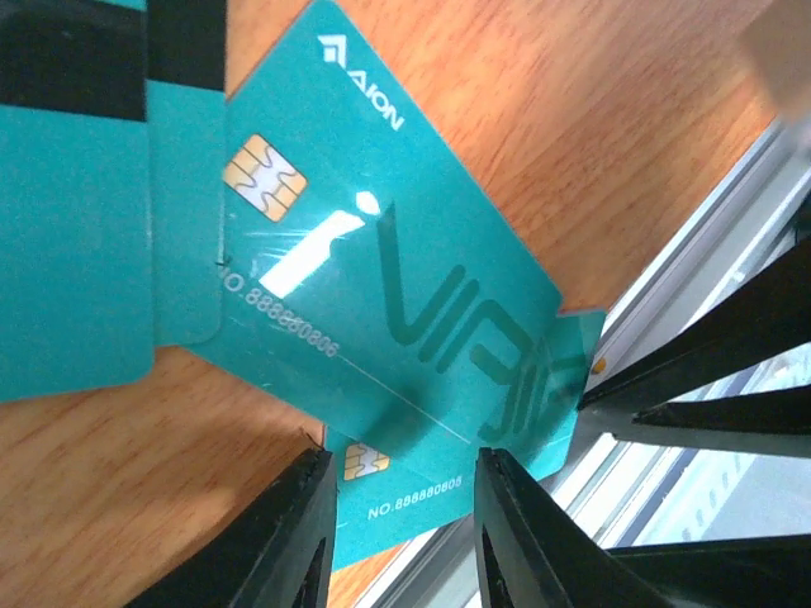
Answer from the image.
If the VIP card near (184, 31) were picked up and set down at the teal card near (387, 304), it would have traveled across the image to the right.
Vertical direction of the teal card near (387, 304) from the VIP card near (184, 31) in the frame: down
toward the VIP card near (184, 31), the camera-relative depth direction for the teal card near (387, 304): closer
